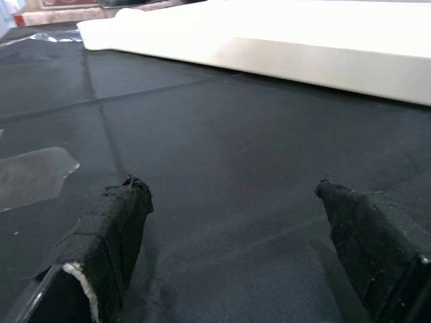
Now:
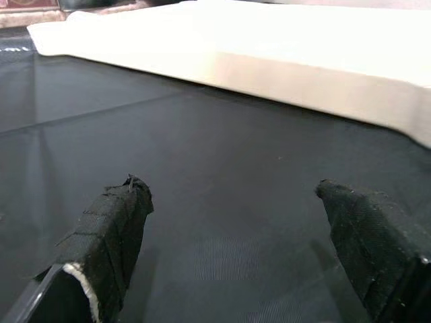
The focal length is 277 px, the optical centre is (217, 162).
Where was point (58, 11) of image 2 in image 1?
[98, 8]
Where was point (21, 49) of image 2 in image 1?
[72, 40]
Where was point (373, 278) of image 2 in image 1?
on the gripper
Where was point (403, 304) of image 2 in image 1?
on the gripper
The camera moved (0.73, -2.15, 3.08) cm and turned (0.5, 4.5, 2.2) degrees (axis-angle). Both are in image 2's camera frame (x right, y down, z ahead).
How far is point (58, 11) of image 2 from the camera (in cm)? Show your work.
In image 1: (98, 8)
Lens distortion: small
Without the rotation = (98, 8) rotated by (-0.5, -4.5, -2.2) degrees = (66, 10)
Shift in x = 66 - 58 = 8 px, too small to triangulate
Depth by eye: about 86.5 cm
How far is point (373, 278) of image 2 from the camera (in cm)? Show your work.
In image 1: it moves with the camera, so can't triangulate
Depth by eye: about 7.2 cm
